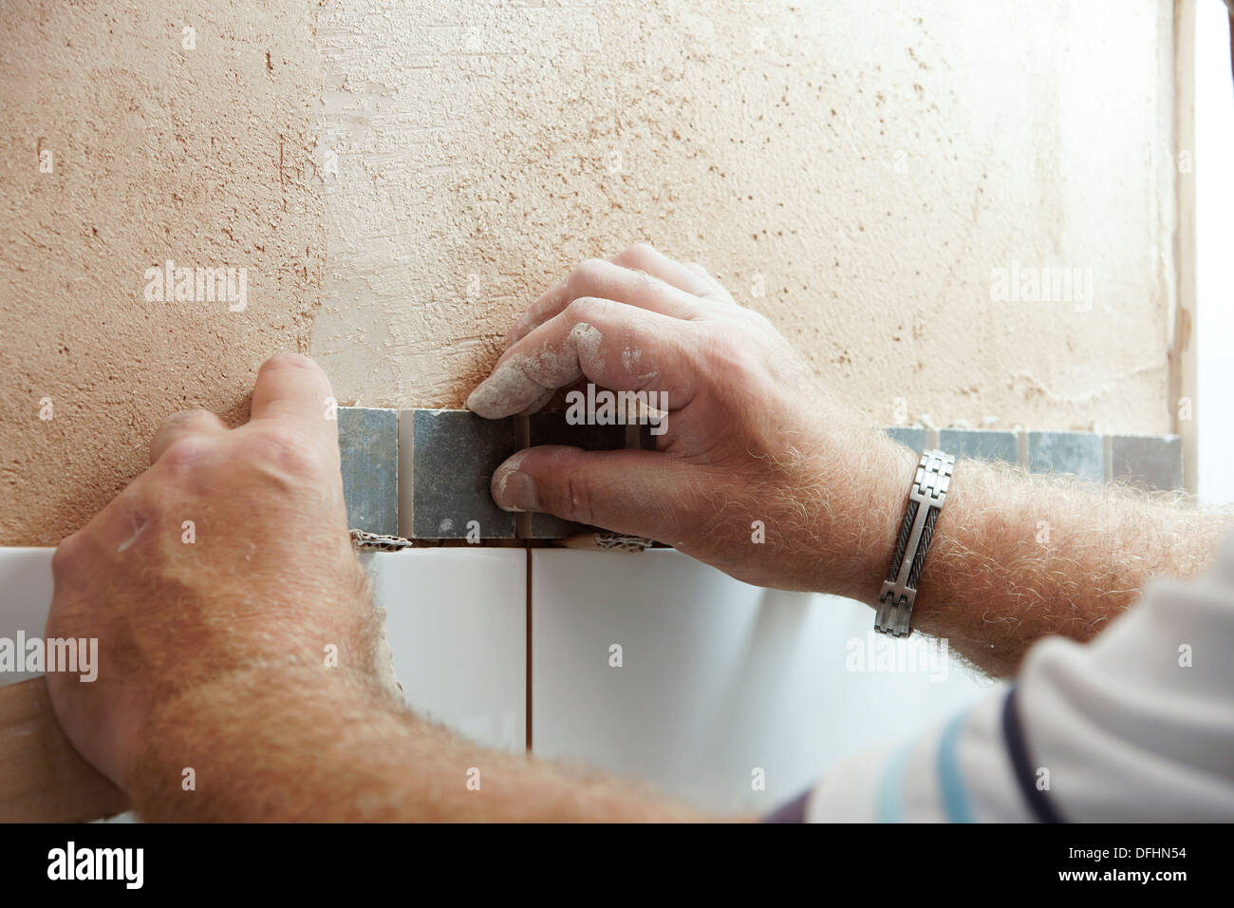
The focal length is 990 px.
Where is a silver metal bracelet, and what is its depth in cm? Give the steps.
Position in the image: (913, 542)
Edge pixels: (888, 632), (941, 451)
Size in the image = √((941 − 888)² + (632 − 451)²) = 189 px
Real size ≈ 6.3 cm
Depth = focal length × real size / size in the image = 990 × 6.3 / 189 = 33.0 cm
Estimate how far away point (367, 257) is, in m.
0.32
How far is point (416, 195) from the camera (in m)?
0.33
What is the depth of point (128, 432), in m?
0.30
